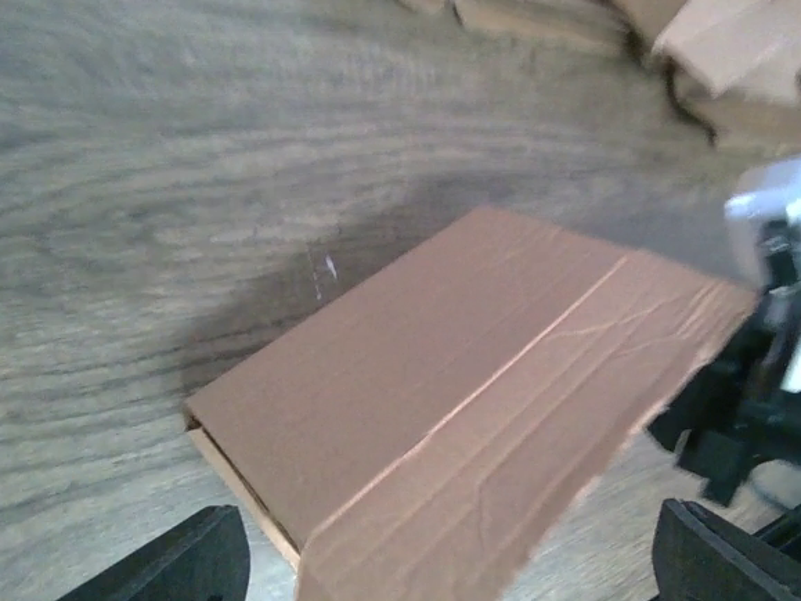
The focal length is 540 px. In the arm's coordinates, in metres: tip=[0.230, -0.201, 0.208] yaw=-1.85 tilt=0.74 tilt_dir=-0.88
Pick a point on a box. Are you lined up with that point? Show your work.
Box: at (407, 442)
Going straight down, the gripper lands at: (329, 486)
Offset right in the image ≈ 0.025 m
Offset up in the image ≈ 0.013 m
Image right, in the arm's axes = (cos(yaw), sin(yaw)) = (cos(-1.85), sin(-1.85)) = (-0.276, -0.961)
Image up, in the arm's axes = (-sin(yaw), cos(yaw)) = (0.961, -0.276)
Move = offset right × image right + offset up × image up = 0.025 × (-0.276, -0.961) + 0.013 × (0.961, -0.276) = (0.006, -0.028) m
Target = tip + move = (0.230, -0.201) + (0.006, -0.028) = (0.236, -0.229) m
Length of the move = √(0.006² + (-0.028)²) = 0.029 m
Lined up (within 0.02 m)? 0.029 ≥ 0.02, so no
